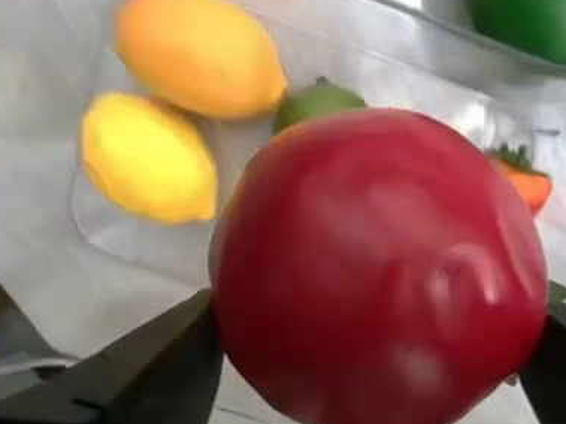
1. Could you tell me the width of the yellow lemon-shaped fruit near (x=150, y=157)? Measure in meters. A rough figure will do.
The yellow lemon-shaped fruit near (x=150, y=157) is roughly 0.06 m across.
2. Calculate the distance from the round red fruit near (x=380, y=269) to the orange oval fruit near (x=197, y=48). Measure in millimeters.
Measured in 3D, the distance from the round red fruit near (x=380, y=269) to the orange oval fruit near (x=197, y=48) is 151 mm.
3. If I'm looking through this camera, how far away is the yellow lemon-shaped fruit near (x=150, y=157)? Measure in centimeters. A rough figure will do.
The yellow lemon-shaped fruit near (x=150, y=157) sits 21 cm from the camera.
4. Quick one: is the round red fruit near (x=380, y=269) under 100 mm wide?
Yes.
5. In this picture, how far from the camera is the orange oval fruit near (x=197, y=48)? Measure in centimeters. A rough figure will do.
Looking through the camera, the orange oval fruit near (x=197, y=48) is about 19 cm away.
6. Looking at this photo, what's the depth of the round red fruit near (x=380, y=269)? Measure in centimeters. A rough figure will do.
The round red fruit near (x=380, y=269) appears at a camera distance of 8 cm.
